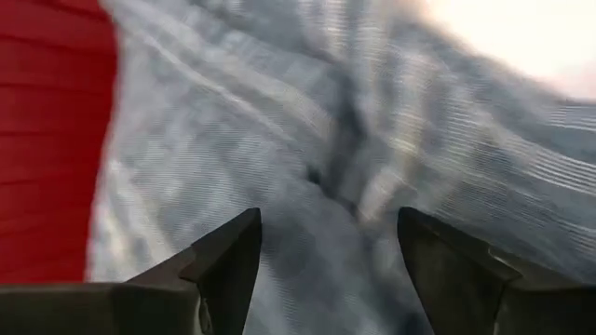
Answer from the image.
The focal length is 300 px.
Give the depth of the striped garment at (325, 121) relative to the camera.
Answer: 11.0 cm
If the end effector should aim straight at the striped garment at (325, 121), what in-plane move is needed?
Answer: 0.1 cm to the left; 3.5 cm up
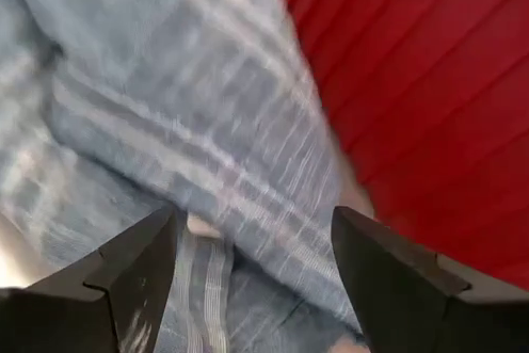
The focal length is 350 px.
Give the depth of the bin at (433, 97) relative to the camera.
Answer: 20.4 cm
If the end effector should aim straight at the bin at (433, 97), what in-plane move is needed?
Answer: 11.5 cm to the right; 2.1 cm up
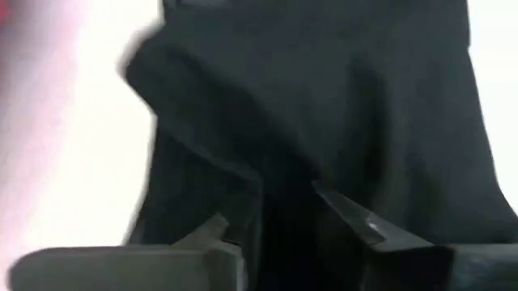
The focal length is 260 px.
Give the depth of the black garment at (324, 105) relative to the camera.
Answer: 12.3 cm
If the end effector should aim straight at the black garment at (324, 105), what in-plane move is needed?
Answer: 2.0 cm to the right; 3.2 cm up
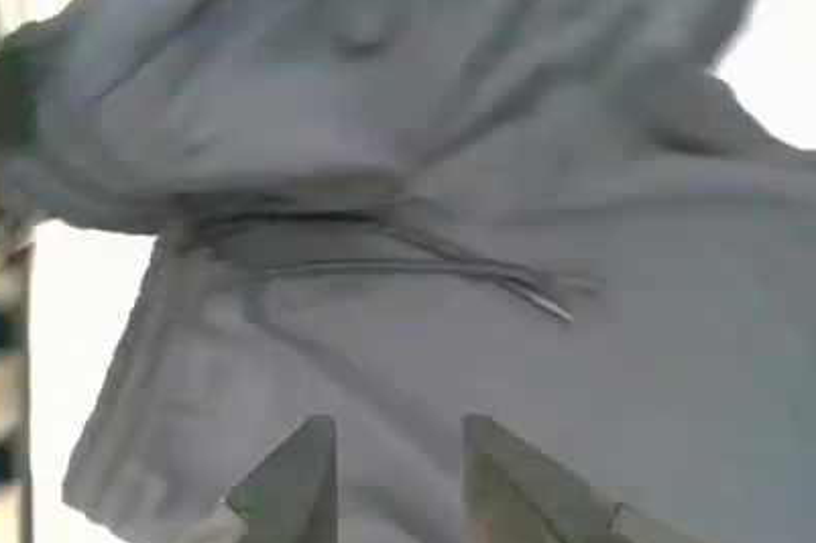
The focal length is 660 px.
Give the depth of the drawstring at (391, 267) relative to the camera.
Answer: 34.6 cm
